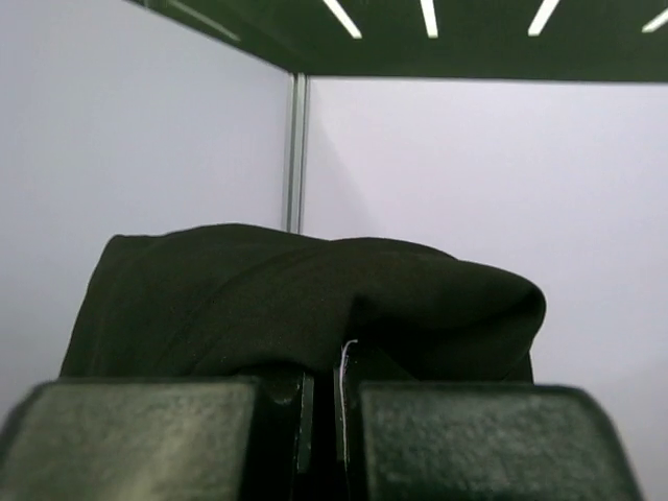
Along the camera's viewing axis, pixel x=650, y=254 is 64.1 cm out.
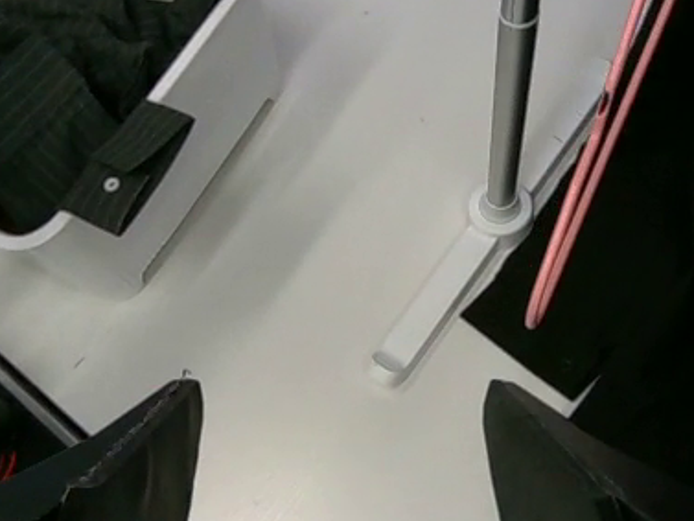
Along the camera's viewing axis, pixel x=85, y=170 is 55.4 cm out.
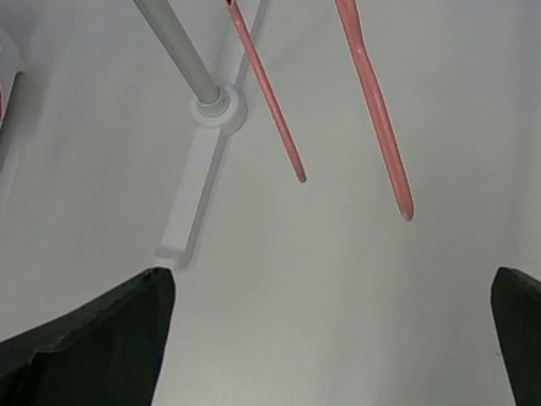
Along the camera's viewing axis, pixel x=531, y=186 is 54.0 cm out.
